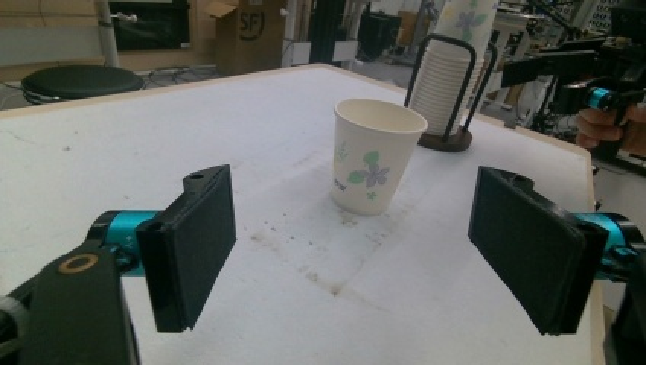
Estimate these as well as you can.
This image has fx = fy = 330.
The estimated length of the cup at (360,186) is 9.7 centimeters.
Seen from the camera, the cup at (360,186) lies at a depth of 26.5 centimeters.
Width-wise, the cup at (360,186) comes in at 5.8 centimeters.
